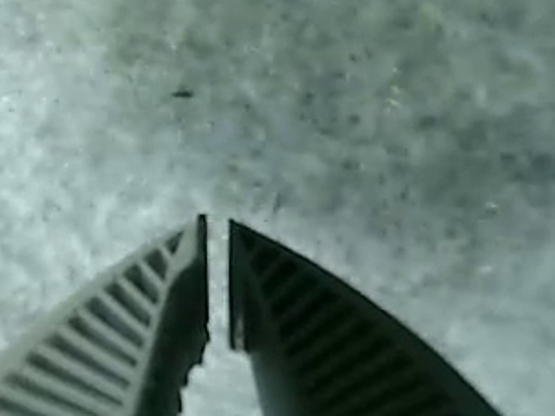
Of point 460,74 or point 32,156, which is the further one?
point 32,156

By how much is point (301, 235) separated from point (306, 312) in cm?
3.0

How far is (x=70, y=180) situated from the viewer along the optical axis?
5.62 inches

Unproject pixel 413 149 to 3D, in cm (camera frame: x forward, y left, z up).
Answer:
(12.5, -2.1, 0.9)

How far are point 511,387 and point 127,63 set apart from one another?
8.0cm

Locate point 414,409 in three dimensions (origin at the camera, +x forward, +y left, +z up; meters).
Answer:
(0.090, -0.015, -0.021)

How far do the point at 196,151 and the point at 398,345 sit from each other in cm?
5.2

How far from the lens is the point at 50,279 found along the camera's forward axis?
150 millimetres

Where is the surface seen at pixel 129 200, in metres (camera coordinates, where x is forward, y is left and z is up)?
(0.141, 0.025, 0.001)

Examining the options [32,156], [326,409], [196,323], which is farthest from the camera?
[32,156]

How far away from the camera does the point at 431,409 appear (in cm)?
9.0

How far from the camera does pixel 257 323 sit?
0.354 feet

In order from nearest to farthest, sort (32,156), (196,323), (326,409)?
(326,409) < (196,323) < (32,156)

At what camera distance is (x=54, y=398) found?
0.301 feet

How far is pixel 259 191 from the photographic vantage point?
5.28 inches

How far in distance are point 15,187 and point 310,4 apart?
0.203 ft

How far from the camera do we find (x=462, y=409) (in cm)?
8.9

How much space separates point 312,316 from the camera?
4.12 inches

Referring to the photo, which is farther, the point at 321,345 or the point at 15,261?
the point at 15,261

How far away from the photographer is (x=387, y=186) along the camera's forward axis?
128 mm

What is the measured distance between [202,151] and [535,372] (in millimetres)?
63
